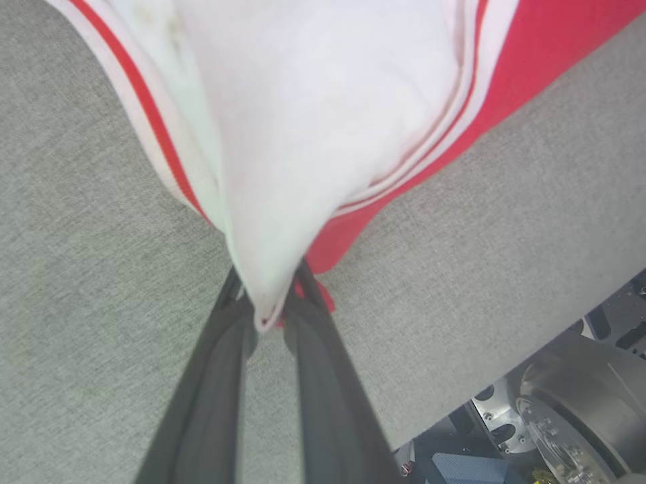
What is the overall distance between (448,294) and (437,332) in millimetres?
20

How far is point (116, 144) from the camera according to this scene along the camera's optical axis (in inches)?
4.62

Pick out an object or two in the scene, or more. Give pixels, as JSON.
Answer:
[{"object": "fabric", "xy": [288, 175]}]

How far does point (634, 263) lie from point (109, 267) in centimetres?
25.8

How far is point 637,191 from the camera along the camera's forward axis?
17.5cm

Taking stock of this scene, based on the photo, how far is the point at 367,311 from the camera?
155 mm

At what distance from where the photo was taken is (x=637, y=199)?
17.6 centimetres

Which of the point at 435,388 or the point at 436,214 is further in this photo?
the point at 435,388

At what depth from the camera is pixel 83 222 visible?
120mm

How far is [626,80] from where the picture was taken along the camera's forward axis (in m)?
0.158

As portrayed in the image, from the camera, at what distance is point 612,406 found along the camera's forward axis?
271mm

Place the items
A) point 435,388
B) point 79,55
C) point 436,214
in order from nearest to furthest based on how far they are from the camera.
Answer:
point 79,55, point 436,214, point 435,388

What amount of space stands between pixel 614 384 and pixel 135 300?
354mm

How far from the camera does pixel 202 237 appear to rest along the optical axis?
0.130 m

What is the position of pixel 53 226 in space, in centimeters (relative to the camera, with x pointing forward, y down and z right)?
(11.8, -0.6, -10.7)

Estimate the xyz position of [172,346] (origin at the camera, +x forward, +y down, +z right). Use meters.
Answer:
(0.137, 0.045, -0.065)

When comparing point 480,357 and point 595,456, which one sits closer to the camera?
point 480,357

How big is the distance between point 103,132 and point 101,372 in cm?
10.0
